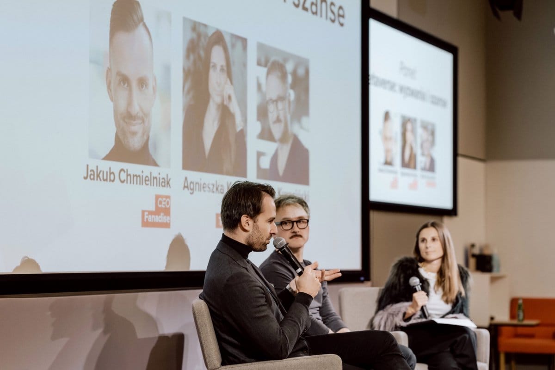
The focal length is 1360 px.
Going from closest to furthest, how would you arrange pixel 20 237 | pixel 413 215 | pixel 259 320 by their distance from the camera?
pixel 259 320 → pixel 20 237 → pixel 413 215

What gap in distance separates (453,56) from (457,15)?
63 cm

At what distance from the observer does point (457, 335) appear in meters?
8.18

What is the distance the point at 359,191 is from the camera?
10.2 m

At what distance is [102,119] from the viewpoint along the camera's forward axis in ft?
21.4

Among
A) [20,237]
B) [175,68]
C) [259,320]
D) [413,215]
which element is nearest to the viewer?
[259,320]

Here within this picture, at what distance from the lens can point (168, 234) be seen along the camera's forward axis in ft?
23.6

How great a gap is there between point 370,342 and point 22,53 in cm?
195

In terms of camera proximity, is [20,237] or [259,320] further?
[20,237]

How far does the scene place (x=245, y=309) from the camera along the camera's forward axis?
4.97 m

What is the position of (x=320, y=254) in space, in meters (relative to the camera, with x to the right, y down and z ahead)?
(0.29, 0.48, 9.30)

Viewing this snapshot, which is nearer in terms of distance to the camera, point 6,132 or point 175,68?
point 6,132

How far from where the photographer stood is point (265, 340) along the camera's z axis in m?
4.96

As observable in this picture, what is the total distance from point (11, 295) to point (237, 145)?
247 centimetres

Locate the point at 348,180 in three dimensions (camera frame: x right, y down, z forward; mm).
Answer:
(517, -36, 9969)

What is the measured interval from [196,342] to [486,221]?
7286 millimetres

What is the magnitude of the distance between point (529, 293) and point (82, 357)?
27.0 feet

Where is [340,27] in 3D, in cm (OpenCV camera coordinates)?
(46, -116, 998)

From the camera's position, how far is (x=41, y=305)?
603 cm

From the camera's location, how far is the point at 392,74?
11.6 meters

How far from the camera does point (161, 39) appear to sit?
23.5 ft

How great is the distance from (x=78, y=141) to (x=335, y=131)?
146 inches

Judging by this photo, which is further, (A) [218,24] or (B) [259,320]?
(A) [218,24]
